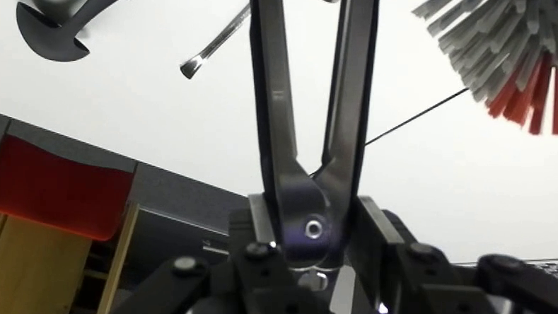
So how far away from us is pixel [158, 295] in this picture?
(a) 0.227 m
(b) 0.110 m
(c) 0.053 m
(b)
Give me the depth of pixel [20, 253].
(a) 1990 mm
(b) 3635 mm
(b)
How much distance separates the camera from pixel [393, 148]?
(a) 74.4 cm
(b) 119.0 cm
(a)
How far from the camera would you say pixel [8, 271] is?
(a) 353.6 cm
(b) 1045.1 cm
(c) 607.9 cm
(a)
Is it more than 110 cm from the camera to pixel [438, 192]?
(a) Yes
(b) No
(b)
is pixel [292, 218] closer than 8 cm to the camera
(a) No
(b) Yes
(a)
